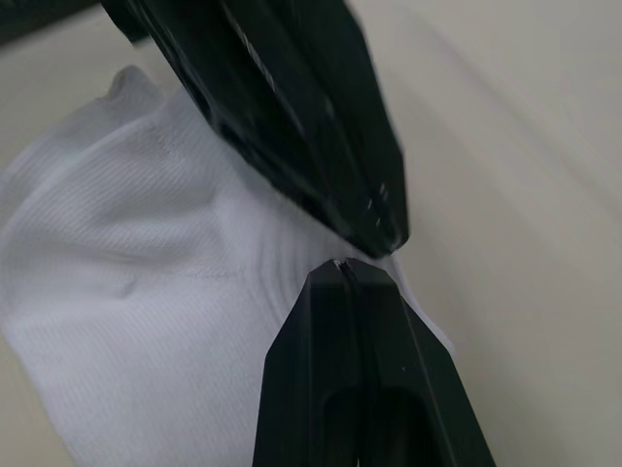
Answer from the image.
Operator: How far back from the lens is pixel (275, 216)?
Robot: 10.0 centimetres
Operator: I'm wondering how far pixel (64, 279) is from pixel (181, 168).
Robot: 4.2 centimetres
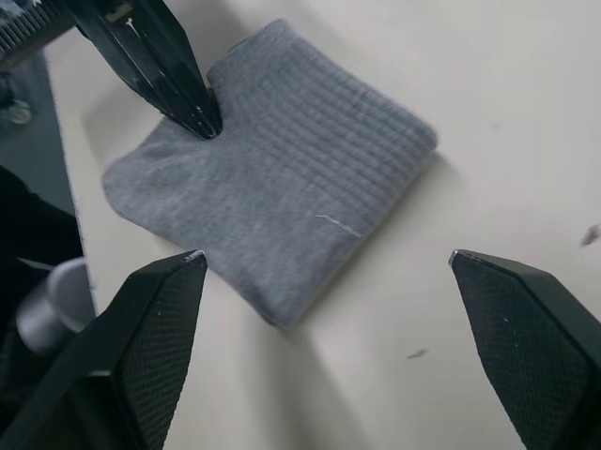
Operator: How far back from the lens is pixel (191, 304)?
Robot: 8.9 centimetres
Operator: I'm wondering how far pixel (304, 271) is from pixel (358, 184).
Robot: 3.2 centimetres
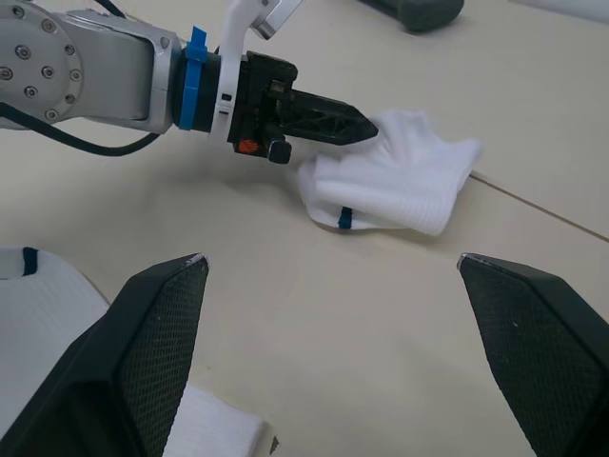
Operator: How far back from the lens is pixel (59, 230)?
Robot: 24.0 centimetres
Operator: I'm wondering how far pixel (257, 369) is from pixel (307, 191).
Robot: 12.4 centimetres
